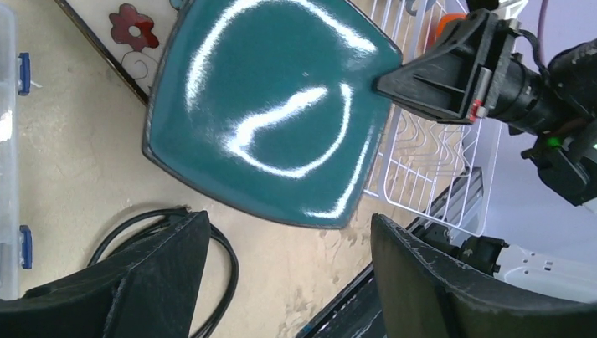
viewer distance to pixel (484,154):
81.7 centimeters
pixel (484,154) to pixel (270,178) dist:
71.5 centimeters
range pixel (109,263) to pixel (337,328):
49.8 centimeters
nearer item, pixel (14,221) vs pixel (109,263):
Pixel (109,263)
